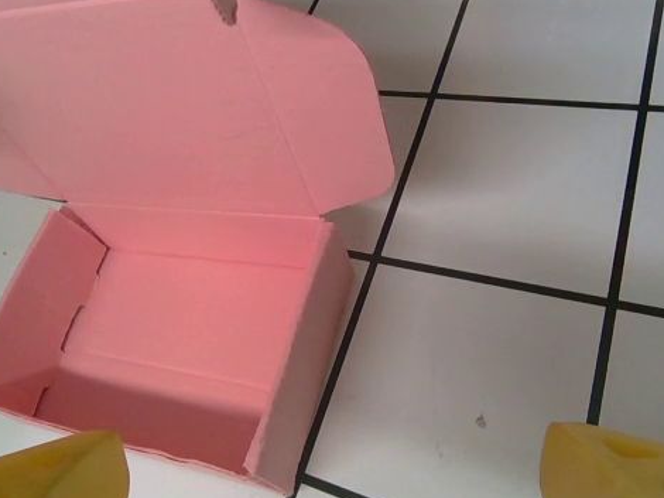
The left-right offset of the paper box located at (88, 64) with respect to the end effector is 7.6 cm left.
To be level with the paper box located at (88, 64), the gripper must still advance 11.7 cm.
